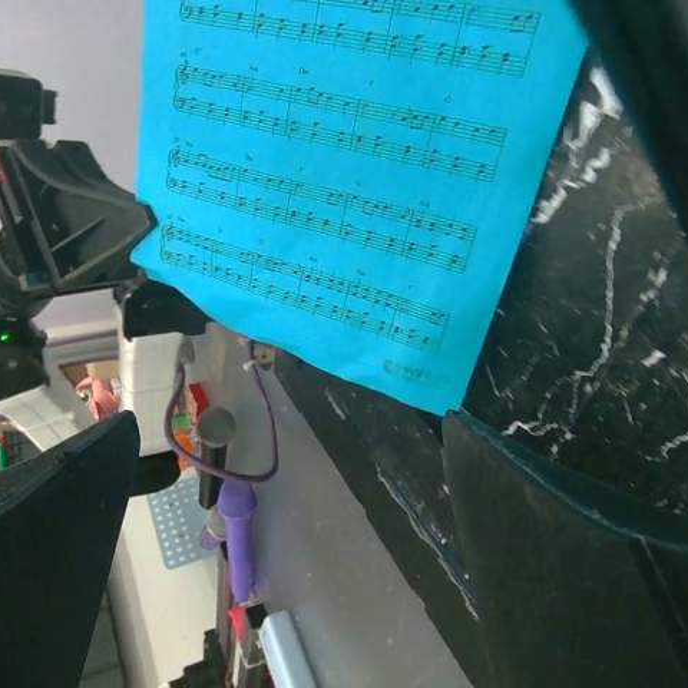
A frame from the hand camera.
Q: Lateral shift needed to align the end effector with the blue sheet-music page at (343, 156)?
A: Right: 2.4 centimetres
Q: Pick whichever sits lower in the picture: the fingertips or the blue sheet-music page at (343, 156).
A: The fingertips
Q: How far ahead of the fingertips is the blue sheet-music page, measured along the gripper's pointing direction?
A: 15.7 centimetres
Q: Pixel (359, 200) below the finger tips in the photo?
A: No
